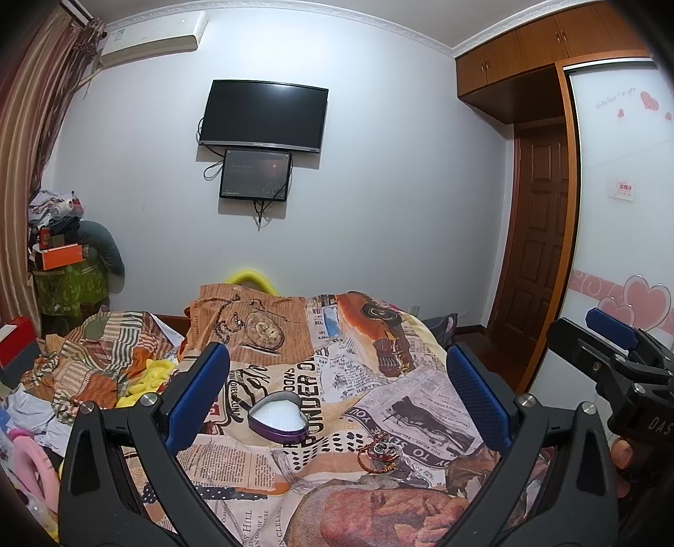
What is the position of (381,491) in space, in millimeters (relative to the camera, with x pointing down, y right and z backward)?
(260, 52, -219)

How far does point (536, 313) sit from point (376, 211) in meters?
1.501

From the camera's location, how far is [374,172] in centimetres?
160.6

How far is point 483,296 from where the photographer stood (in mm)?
2151

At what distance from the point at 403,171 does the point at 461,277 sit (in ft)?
3.319

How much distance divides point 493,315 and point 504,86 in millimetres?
1947

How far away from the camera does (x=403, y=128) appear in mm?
1582

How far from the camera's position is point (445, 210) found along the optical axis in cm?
181.5

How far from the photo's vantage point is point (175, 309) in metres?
1.462

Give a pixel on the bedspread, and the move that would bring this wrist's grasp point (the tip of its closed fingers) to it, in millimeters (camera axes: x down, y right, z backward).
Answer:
(378, 378), offset (193, 87, -381)

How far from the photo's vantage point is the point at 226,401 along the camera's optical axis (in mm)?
399

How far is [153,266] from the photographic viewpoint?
1359 mm

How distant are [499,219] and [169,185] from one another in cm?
260.7

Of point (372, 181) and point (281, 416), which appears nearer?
point (281, 416)

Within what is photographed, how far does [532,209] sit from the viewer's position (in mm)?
1661

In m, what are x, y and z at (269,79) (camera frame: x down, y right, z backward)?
(-1.227, -0.437, -1.276)

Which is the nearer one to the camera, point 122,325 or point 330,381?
point 330,381

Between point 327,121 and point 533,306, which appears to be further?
point 533,306
